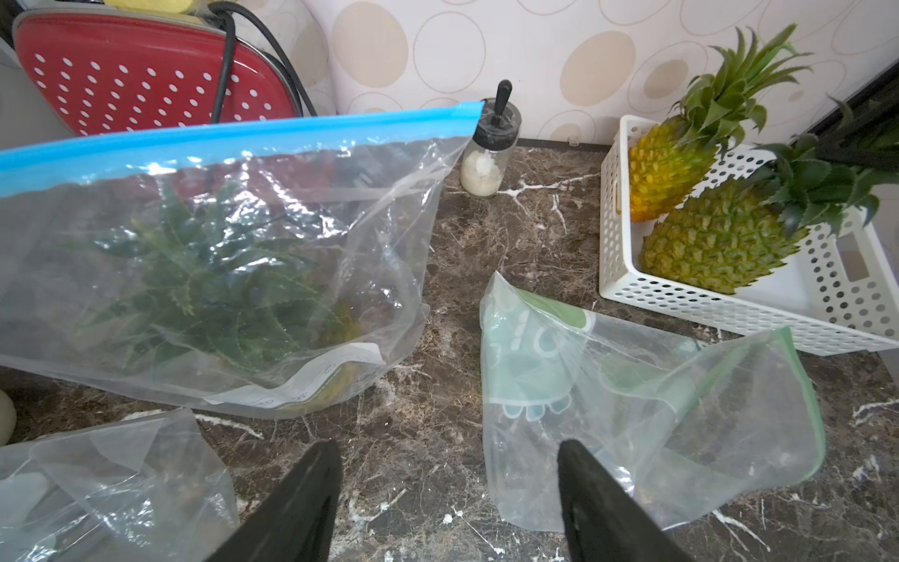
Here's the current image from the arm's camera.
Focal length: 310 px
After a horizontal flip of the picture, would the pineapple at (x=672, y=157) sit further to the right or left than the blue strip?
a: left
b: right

a

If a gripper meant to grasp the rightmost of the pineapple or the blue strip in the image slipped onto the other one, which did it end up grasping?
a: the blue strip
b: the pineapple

a

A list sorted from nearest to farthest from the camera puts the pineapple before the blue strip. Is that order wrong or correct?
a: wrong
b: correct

a

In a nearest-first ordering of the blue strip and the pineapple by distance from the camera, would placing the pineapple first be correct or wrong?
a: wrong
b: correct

a

